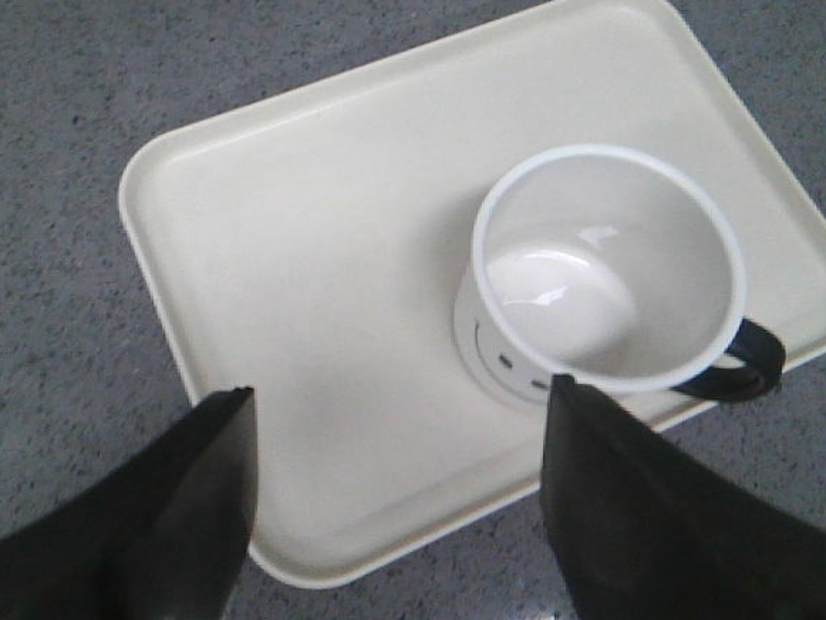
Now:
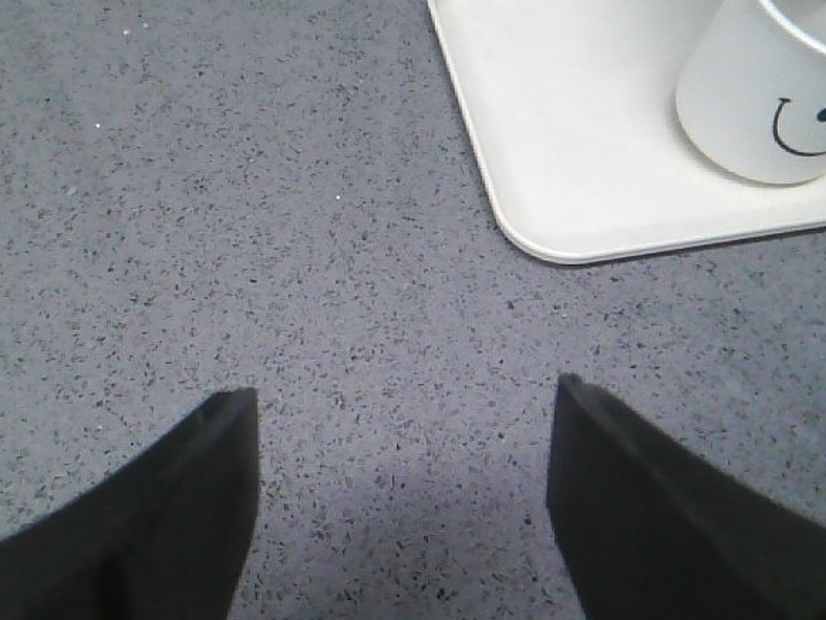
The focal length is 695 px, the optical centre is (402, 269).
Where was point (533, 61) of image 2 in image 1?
[268, 270]
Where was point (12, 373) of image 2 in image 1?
out of view
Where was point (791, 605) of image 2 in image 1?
on the gripper
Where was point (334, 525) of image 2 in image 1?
out of view
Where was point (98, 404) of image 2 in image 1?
out of view
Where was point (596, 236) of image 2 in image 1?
[361, 531]
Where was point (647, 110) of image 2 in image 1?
[406, 320]
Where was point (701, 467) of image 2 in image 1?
on the gripper
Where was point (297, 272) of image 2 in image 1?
out of view
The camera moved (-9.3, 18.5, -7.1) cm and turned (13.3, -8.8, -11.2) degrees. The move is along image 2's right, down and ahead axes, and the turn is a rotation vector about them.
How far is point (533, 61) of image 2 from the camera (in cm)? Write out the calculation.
Match in image 1: (268, 270)
Lens distortion: small
Corrected for the turn = (268, 270) rotated by (-13.3, 8.8, 11.2) degrees = (361, 416)
Disparity in y = 416 - 61 = 355 px
Pixels from centre = 416 - 269 = 147 px
Depth = (focal length · move down - pixels from centre · move ahead) / disparity = (695 · 18.5 - 147 · (-7.1)) / 355 = (12857.5 - (-1043.7)) / 355 = 13901.2 / 355 = 39.2 cm
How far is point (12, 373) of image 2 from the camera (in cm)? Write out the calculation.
Match in image 1: out of view, so can't triangulate
Depth ≈ 28.8 cm
